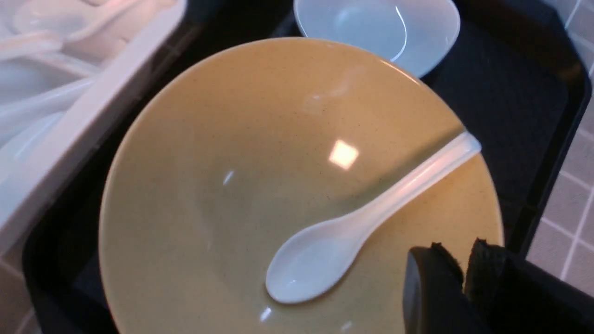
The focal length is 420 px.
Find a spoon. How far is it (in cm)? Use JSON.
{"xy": [314, 256], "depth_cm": 28.9}
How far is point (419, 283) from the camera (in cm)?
10.4
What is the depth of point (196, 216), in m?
0.271
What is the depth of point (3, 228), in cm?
20.6
